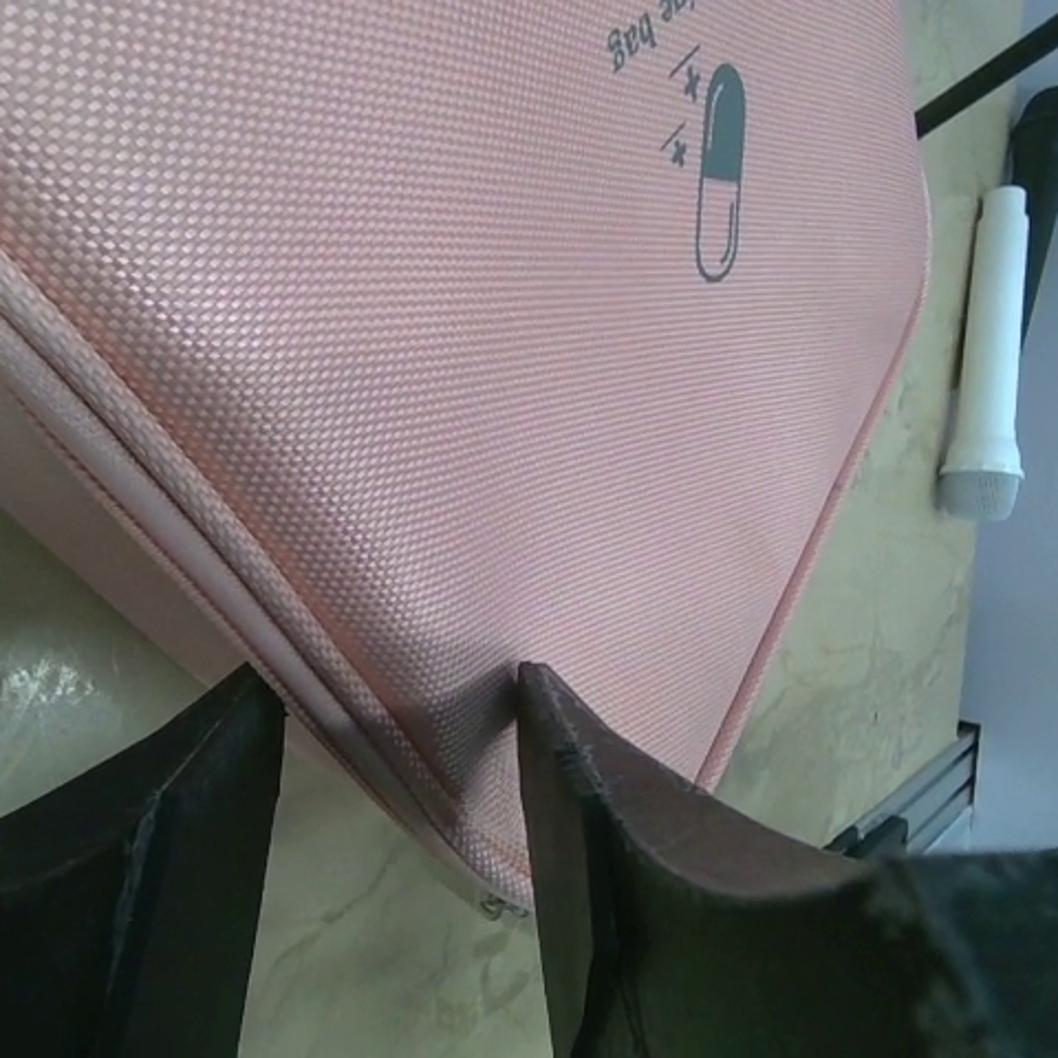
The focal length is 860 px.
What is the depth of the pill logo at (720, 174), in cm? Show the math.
Physical size ≈ 4.0 cm
Edges: (715, 281), (726, 65)
Apparent size = sqrt((726 - 715)^2 + (281 - 65)^2) = 216 px
Depth = focal length * physical size / apparent size = 860 * 4.0 / 216 = 15.9 cm
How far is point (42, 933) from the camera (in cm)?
5.8
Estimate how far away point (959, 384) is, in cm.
59.9
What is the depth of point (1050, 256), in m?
0.659
